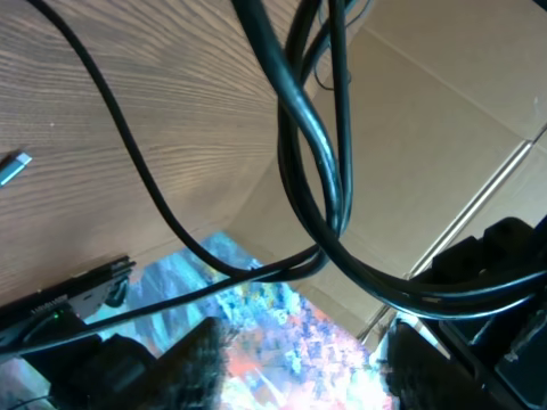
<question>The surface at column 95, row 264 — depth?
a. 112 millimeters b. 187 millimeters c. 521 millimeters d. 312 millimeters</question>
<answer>c. 521 millimeters</answer>
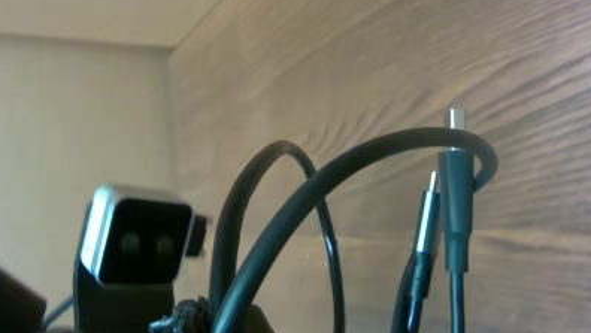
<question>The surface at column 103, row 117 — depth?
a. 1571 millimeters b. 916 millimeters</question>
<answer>b. 916 millimeters</answer>
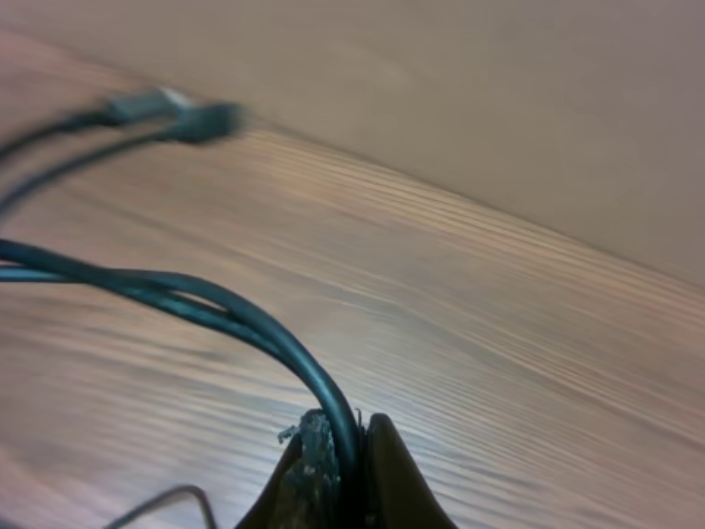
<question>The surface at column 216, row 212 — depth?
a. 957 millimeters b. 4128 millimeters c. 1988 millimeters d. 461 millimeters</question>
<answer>d. 461 millimeters</answer>
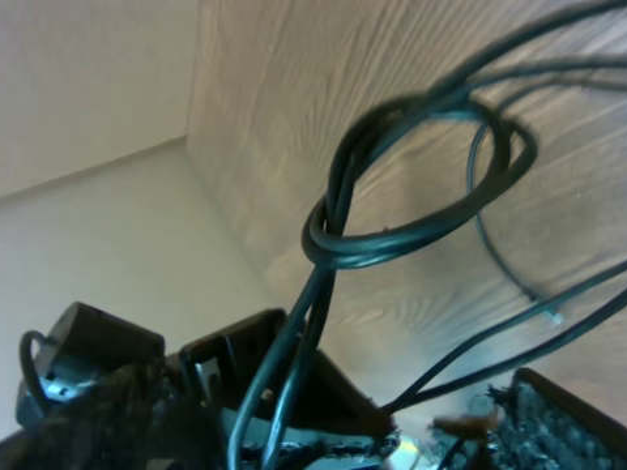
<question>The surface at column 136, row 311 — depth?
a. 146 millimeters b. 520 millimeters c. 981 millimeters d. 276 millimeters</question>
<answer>c. 981 millimeters</answer>
